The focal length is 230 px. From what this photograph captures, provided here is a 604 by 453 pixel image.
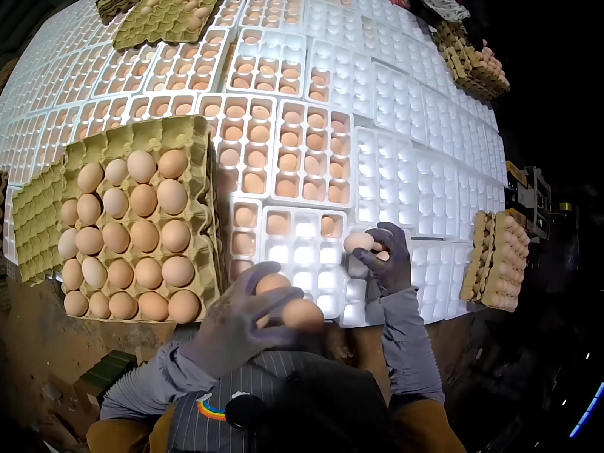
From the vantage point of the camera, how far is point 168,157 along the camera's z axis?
0.262m

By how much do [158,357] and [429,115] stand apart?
0.849 m

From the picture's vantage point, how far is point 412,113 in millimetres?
570

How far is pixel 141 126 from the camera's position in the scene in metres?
0.261

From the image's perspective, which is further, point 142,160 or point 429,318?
point 429,318

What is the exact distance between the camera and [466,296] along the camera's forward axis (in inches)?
22.91

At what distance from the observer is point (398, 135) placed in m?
0.551

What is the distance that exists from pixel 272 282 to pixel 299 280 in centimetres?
25.1

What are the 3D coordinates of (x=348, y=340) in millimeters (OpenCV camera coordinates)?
(300, 717, 1319)

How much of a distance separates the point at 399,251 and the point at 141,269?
0.391 meters

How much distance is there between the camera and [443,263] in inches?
22.60

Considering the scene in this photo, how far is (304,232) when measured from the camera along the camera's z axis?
52.6 centimetres

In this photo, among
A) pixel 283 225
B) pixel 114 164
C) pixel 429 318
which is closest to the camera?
pixel 114 164

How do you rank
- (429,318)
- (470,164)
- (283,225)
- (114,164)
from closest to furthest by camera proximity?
(114,164)
(283,225)
(429,318)
(470,164)

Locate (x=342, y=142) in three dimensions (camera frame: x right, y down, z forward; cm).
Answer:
(9.9, -20.2, 53.2)

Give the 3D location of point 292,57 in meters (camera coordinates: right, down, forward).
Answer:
(-0.017, -0.438, 0.485)

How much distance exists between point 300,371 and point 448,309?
1.904ft

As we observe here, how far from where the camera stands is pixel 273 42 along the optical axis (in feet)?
1.546

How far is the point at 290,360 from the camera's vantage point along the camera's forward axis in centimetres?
26.3

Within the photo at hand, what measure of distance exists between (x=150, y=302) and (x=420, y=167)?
0.674 metres

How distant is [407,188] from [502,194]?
55.1 cm

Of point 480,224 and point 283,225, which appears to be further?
point 480,224
